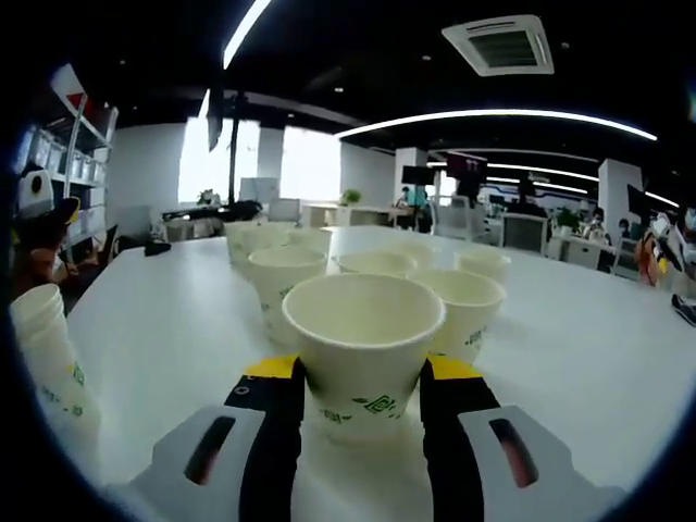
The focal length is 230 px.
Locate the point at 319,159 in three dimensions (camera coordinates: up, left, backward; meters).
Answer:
(2.399, 0.997, -5.449)

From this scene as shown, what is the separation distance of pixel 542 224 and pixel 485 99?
2.504 meters

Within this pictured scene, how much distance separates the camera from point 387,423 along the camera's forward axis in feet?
0.311

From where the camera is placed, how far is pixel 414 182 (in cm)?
377.3

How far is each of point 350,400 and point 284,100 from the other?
4669mm

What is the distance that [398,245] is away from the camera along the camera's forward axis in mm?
654

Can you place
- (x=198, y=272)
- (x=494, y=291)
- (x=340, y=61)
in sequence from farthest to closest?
(x=340, y=61) > (x=198, y=272) > (x=494, y=291)

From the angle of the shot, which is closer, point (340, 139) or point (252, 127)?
point (252, 127)

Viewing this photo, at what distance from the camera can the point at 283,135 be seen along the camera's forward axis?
4.694 meters

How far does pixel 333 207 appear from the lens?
4.524m

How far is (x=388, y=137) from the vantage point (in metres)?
5.481

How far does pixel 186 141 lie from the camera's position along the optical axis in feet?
10.880

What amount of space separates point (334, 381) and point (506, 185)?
23.550 ft

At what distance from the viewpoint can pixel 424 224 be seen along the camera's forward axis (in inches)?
164.41

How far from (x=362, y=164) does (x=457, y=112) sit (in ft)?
11.270

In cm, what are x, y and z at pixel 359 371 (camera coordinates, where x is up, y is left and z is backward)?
(-4.2, 0.0, -7.4)

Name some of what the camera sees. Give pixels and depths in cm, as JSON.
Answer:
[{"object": "paper cup", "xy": [361, 348], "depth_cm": 7.0}]

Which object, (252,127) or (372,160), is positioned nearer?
(252,127)
